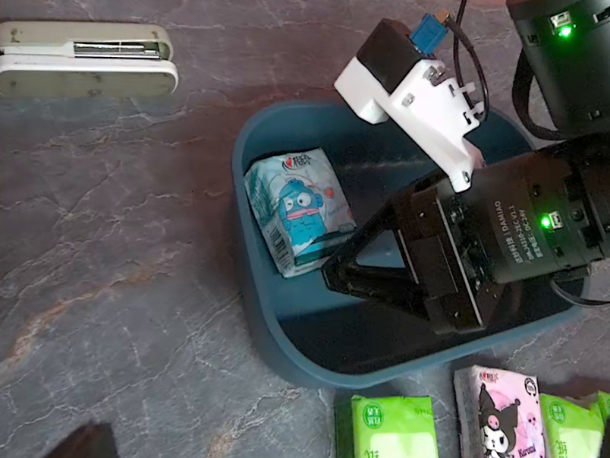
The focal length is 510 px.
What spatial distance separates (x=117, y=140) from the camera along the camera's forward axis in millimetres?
344

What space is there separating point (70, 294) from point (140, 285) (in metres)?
0.035

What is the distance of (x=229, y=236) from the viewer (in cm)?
34.4

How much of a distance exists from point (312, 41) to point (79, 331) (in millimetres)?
280

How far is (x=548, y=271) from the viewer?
237 millimetres

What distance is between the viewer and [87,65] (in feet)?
1.068

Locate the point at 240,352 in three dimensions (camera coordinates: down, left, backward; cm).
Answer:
(6.5, 3.5, -31.9)

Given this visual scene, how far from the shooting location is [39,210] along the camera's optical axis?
1.024ft

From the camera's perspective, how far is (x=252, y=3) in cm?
43.3

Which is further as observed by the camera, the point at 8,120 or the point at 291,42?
the point at 291,42

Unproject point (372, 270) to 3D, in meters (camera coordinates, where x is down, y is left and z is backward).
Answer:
(0.021, -0.041, -0.304)

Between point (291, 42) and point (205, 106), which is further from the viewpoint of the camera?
point (291, 42)

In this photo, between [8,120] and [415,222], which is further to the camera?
[8,120]

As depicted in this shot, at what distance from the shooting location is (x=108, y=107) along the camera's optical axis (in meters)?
0.351

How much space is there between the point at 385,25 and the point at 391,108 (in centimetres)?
4.1

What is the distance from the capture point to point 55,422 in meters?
0.277

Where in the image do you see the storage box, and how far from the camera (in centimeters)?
(258,288), 26.5 centimeters

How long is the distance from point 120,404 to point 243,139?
5.68 inches
